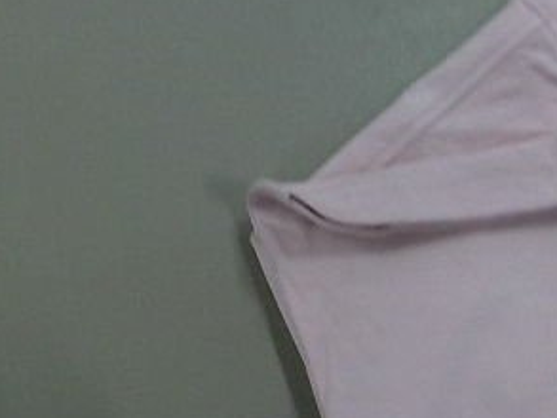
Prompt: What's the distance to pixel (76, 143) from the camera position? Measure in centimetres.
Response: 29.1

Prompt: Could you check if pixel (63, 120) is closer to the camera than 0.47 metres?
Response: Yes.

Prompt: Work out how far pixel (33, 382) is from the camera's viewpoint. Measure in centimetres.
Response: 26.6

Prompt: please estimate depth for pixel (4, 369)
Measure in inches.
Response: 10.5

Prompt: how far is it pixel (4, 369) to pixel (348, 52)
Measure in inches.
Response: 6.1

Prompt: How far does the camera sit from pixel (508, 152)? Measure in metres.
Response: 0.302

